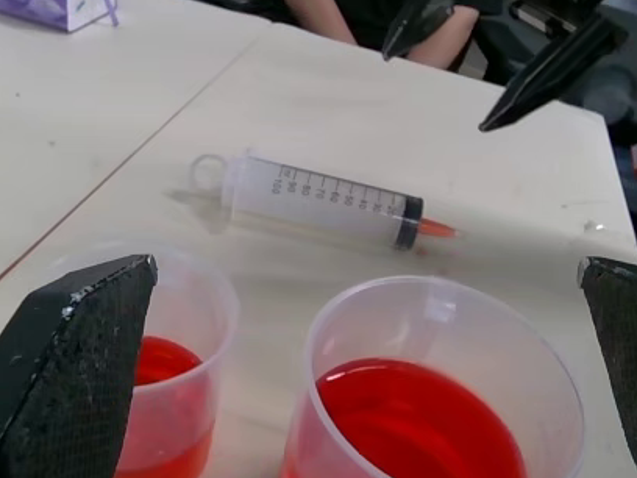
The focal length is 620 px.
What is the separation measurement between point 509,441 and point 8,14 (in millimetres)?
596

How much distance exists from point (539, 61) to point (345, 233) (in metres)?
0.166

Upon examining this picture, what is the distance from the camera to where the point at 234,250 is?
38.1cm

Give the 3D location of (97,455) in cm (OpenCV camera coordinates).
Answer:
(-2.7, 2.7, 7.6)

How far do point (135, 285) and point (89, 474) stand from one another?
2.9 centimetres

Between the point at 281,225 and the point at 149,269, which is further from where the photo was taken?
the point at 281,225

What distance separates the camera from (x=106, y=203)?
1.290 feet

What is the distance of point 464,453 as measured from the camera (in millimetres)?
242

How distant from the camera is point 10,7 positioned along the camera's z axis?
1.905 feet

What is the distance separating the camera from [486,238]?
44.8 centimetres

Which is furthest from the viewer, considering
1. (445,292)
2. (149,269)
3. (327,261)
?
(327,261)

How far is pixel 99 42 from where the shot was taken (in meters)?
0.585

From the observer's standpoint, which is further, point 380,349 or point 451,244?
point 451,244

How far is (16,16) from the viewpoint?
0.590 m

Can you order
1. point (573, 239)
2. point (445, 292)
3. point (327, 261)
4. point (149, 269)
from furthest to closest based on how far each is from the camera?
point (573, 239), point (327, 261), point (445, 292), point (149, 269)

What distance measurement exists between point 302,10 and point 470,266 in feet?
2.530

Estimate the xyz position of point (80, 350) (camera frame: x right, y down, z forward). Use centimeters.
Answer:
(-2.8, 1.3, 7.2)

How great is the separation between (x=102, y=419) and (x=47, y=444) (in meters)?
0.014

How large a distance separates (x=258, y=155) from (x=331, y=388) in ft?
0.890

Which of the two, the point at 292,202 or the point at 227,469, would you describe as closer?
the point at 227,469

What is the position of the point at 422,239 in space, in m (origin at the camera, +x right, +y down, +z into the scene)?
(0.072, 0.001, 0.431)

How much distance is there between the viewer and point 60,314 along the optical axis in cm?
7.1

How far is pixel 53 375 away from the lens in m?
0.066
